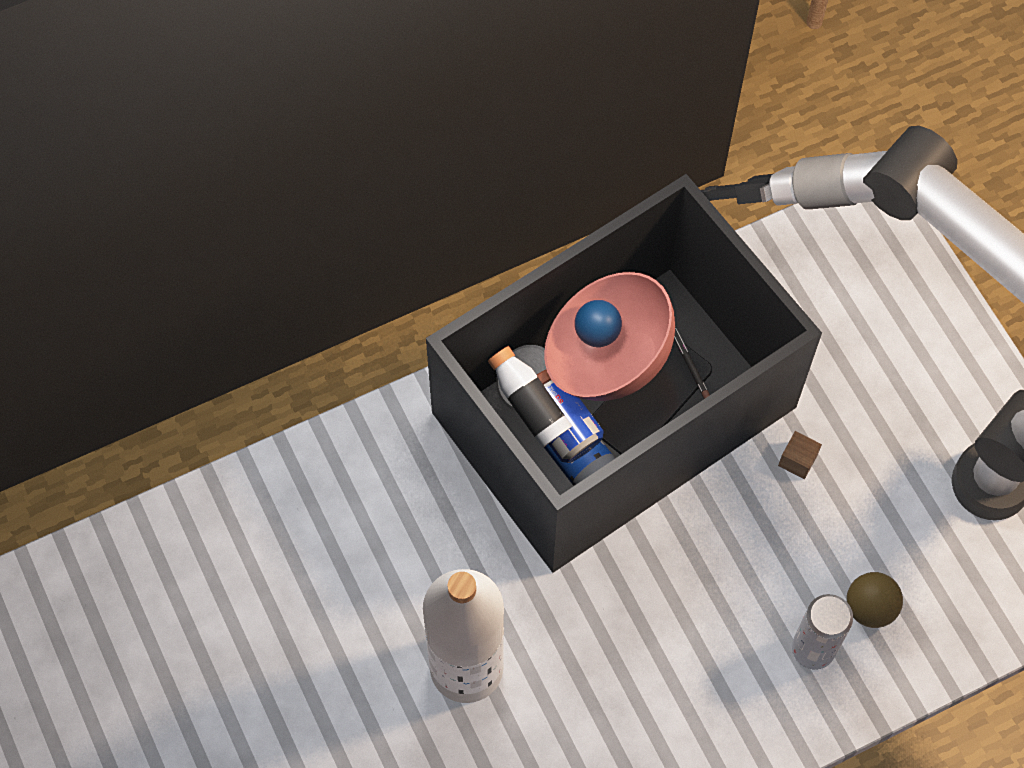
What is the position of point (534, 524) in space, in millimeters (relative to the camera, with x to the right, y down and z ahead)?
(27, 167, 2334)

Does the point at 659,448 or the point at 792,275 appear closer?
the point at 659,448

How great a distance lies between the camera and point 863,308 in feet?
8.349

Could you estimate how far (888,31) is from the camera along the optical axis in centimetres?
344.6

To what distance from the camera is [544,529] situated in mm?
2303

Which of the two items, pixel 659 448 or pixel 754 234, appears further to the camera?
pixel 754 234

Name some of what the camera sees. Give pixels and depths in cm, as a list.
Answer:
- ball (875, 599): 231.7 cm
- bottle (464, 635): 210.7 cm

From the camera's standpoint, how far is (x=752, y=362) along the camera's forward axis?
2.494 metres

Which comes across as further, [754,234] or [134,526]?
[754,234]

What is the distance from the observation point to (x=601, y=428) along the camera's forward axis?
2329 millimetres

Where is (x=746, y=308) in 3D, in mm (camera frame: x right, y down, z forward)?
(287, -92, 2411)

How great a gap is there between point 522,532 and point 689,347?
1.009ft

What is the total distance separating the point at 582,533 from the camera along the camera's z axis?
2.336 m

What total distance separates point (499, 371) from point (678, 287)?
372mm

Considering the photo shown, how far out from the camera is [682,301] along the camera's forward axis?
2544 mm

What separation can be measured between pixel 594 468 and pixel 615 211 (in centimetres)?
94.9

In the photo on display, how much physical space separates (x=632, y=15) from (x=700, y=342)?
1.673ft

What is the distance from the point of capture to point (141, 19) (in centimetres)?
223.6
